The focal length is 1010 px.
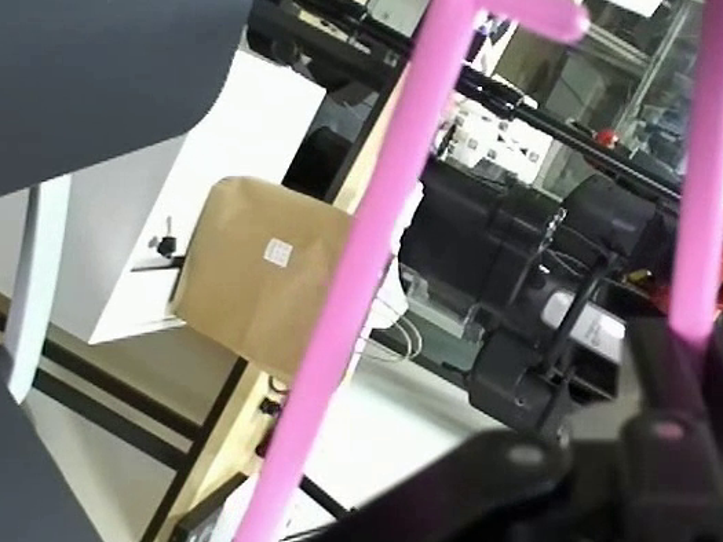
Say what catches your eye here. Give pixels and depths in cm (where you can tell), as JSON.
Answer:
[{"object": "white label", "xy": [278, 253], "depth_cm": 157.5}, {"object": "carton", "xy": [243, 310], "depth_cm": 162.2}, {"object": "pink hanger", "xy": [375, 229]}]

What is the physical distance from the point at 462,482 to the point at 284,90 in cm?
156.1

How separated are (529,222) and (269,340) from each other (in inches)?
26.11

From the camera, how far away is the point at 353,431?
2450 mm

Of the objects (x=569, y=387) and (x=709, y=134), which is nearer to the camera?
(x=709, y=134)

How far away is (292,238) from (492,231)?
0.62m

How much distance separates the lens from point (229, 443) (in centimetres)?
190.6

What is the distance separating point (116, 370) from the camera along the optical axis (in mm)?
2259

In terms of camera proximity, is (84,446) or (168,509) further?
(84,446)

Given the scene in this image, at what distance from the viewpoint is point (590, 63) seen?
491.1cm

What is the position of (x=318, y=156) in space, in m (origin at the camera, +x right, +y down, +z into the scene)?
(-0.091, -0.261, 2.327)

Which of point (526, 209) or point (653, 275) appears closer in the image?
point (526, 209)

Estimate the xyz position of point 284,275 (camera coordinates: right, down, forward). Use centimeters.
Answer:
(-11.4, 0.8, 158.0)

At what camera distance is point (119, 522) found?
2477mm

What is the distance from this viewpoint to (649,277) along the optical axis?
2.44 metres

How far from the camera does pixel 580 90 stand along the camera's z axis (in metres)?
4.95

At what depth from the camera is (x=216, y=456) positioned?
188.4 centimetres

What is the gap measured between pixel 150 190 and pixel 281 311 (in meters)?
0.28
